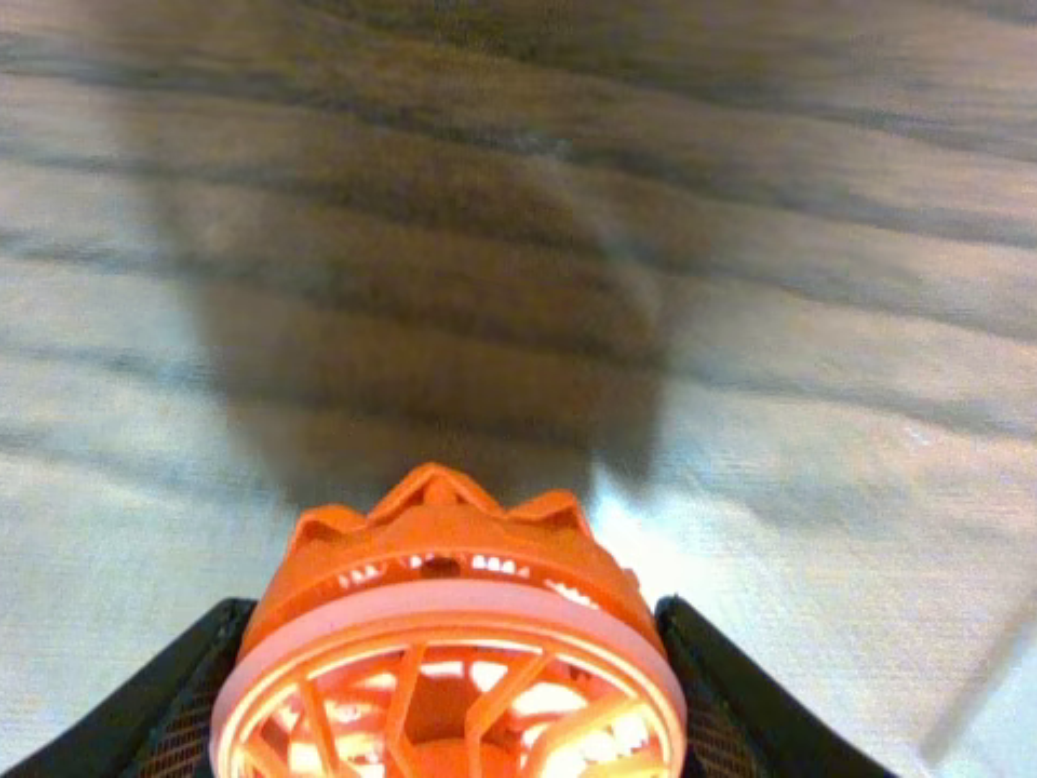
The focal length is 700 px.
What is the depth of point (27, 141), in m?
0.08
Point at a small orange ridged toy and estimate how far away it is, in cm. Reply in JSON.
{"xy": [450, 658], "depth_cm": 6.5}
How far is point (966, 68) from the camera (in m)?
0.07
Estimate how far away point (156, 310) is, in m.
0.09
